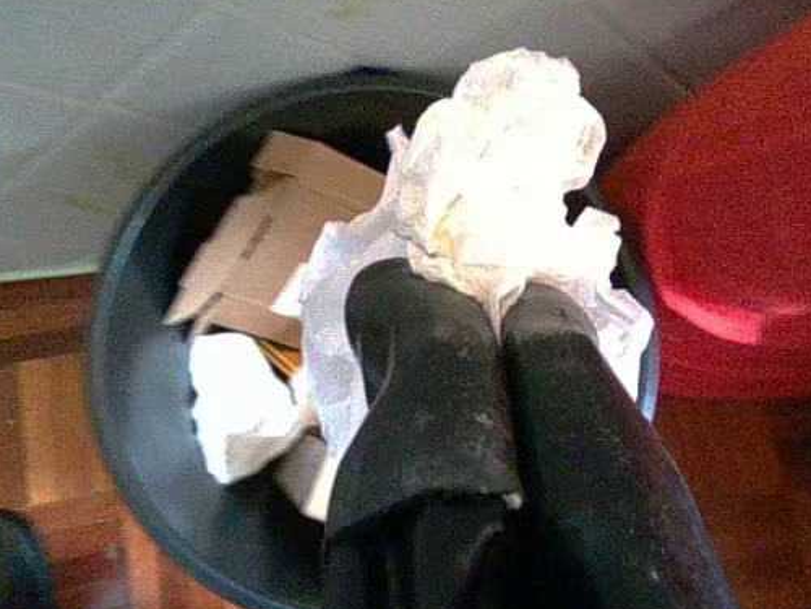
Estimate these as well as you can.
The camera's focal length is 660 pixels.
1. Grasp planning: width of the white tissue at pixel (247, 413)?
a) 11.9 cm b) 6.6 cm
b)
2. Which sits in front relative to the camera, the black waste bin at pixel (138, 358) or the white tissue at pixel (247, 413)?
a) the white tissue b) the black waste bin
b)
